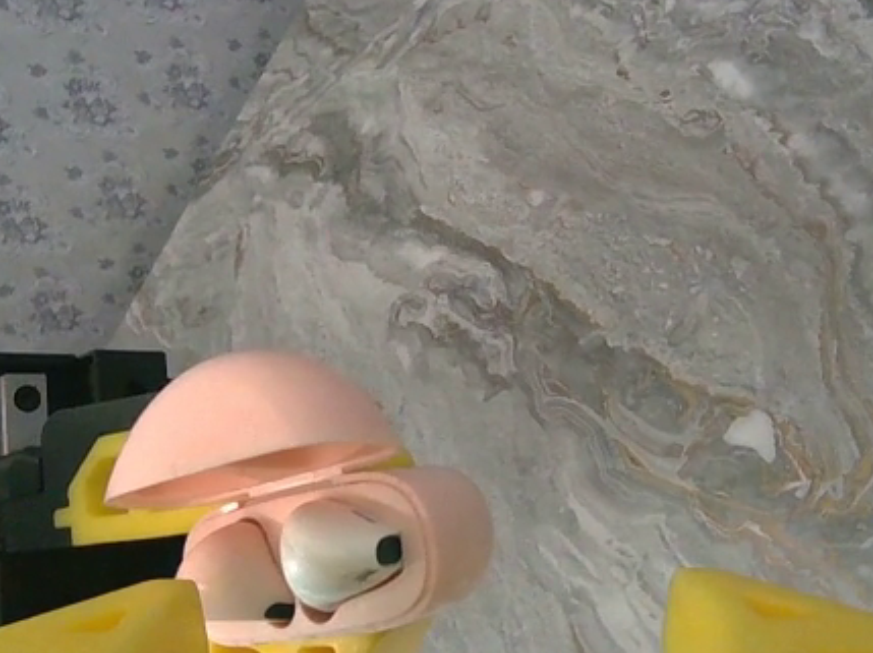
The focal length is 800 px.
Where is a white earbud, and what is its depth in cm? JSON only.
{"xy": [338, 552], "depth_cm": 10.1}
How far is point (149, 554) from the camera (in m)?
0.166
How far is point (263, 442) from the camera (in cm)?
9.9
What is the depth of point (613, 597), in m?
0.326
